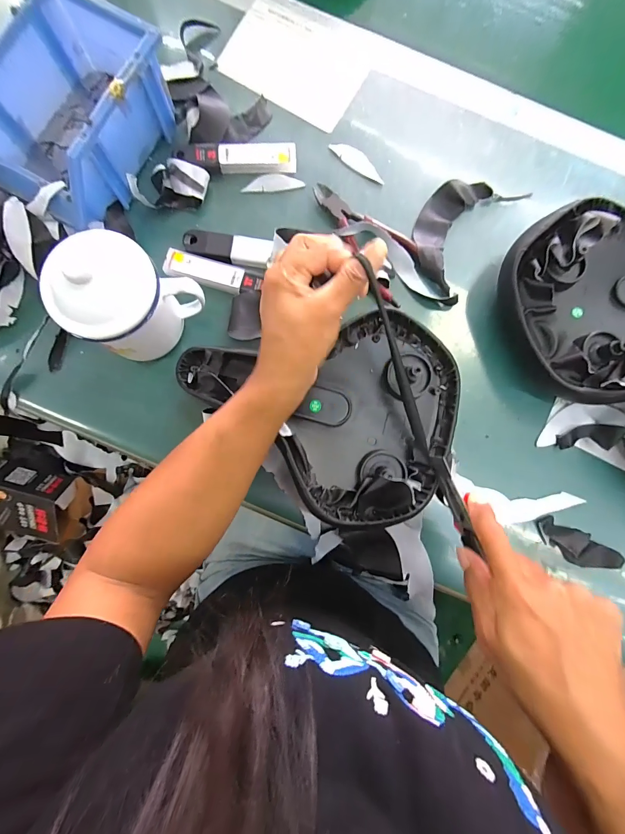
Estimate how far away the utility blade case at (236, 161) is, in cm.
36.3
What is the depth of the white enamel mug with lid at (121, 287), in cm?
29.2
